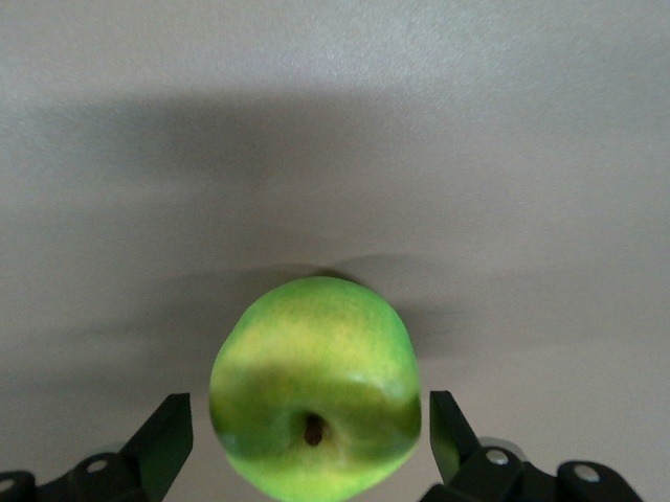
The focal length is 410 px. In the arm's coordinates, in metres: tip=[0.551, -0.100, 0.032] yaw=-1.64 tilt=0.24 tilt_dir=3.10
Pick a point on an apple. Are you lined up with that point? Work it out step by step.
Apple: pixel (315, 396)
Where the gripper would land: (310, 399)
Offset right in the image ≈ 0.003 m
Offset up in the image ≈ 0.028 m
Image right, in the arm's axes = (cos(yaw), sin(yaw)) = (cos(-1.64), sin(-1.64)) = (-0.069, -0.998)
Image up, in the arm's axes = (-sin(yaw), cos(yaw)) = (0.998, -0.069)
Move = offset right · image right + offset up · image up = 0.003 · (-0.069, -0.998) + 0.028 · (0.998, -0.069) = (0.028, -0.005) m
New position = tip + move = (0.551, -0.100) + (0.028, -0.005) = (0.579, -0.105) m
Length of the move = √(0.028² + (-0.005)²) = 0.028 m
Lined up (within 0.02 m)? 0.028 ≥ 0.02, so no
